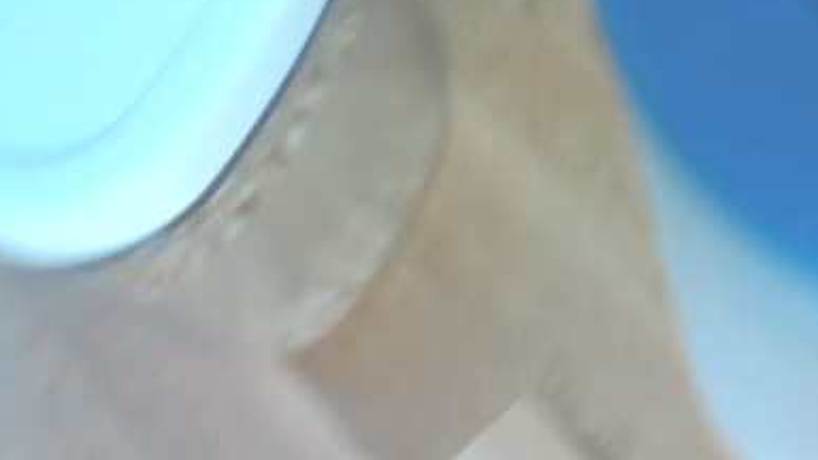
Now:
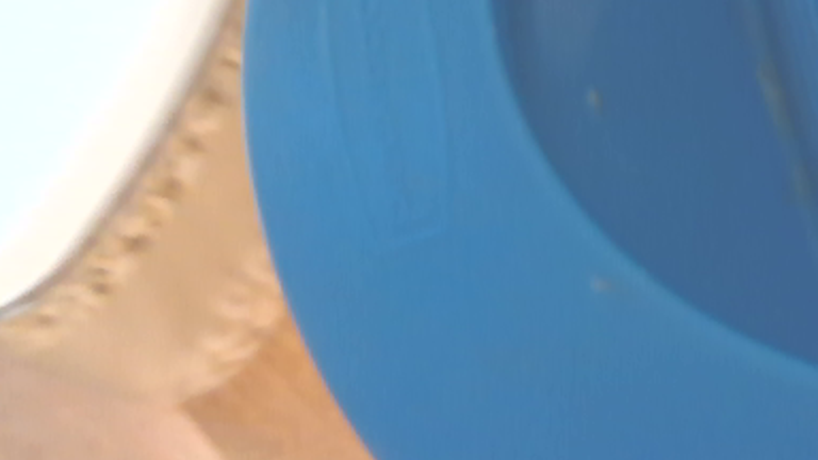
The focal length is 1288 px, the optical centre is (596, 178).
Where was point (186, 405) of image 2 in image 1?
[286, 360]
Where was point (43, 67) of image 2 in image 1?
[179, 24]
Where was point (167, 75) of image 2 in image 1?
[286, 34]
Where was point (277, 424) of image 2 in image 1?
[369, 381]
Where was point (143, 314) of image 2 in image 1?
[253, 267]
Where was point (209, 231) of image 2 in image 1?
[313, 191]
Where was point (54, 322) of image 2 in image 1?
[176, 268]
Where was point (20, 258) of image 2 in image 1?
[159, 193]
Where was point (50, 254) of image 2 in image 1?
[184, 191]
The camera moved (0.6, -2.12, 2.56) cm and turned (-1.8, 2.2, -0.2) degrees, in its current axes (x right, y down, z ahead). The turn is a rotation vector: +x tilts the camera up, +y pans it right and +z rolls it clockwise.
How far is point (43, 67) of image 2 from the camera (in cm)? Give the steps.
Same point in image 1: (179, 24)
Lens distortion: small
Corrected for the turn = (179, 24) rotated by (1.8, -2.2, 0.2) degrees = (122, -21)
Shift in y = -21 - 67 = -88 px
Pixels from centre = -21 - 178 = -199 px
Depth = (focal length * move down - pixels from centre * move ahead) / shift = (1288 * (-2.12) - (-199) * 2.56) / (-88) = (-2730.56 - (-509.44)) / (-88) = -2221.12 / (-88) = 25.2 cm
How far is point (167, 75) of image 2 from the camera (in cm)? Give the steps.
Same point in image 1: (286, 34)
Lens distortion: small
Corrected for the turn = (286, 34) rotated by (1.8, -2.2, 0.2) degrees = (232, -10)
Shift in y = -10 - 75 = -85 px
Pixels from centre = -10 - 178 = -188 px
Depth = (focal length * move down - pixels from centre * move ahead) / shift = (1288 * (-2.12) - (-188) * 2.56) / (-85) = (-2730.56 - (-481.28)) / (-85) = -2249.28 / (-85) = 26.5 cm
